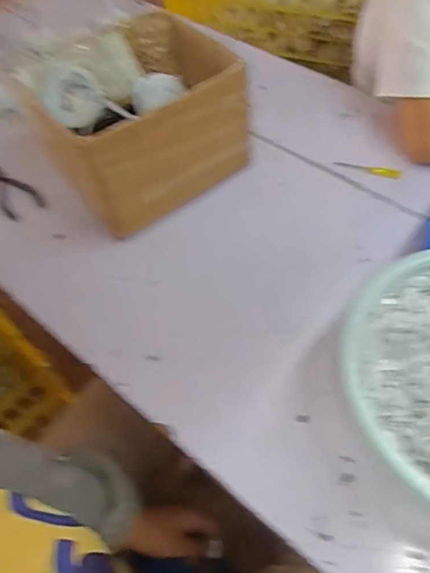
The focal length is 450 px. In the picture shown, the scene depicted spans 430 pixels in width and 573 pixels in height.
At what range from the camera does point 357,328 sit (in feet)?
1.329

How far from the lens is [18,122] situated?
77.7cm

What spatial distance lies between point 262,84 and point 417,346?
527 millimetres

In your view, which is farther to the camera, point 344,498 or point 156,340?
point 156,340

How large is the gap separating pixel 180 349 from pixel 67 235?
0.237m

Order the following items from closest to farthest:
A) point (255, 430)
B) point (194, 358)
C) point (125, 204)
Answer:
point (255, 430)
point (194, 358)
point (125, 204)

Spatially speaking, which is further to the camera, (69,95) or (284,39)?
(284,39)

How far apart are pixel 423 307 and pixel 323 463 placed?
176 millimetres

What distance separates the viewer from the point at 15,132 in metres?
0.768

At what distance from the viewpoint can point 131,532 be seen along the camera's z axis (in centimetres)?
51.4

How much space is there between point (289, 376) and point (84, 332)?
0.791ft

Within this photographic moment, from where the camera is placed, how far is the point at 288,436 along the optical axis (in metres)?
0.439

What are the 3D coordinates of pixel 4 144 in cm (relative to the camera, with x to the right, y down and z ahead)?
(-33.4, -23.0, 76.4)

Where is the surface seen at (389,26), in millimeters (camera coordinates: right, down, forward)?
(266, -397, 640)

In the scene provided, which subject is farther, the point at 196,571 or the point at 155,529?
the point at 196,571

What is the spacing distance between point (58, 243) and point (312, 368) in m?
0.373

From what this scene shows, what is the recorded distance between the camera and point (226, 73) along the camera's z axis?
523mm

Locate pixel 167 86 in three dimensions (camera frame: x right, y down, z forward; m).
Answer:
(-0.066, -0.292, 0.658)

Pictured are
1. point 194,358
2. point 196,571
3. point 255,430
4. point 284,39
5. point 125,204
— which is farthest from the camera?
point 284,39

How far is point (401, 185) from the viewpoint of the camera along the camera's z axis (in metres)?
0.602

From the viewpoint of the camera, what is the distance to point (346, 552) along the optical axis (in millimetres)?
373

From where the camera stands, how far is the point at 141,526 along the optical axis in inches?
20.58

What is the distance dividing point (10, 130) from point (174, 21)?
0.340 m
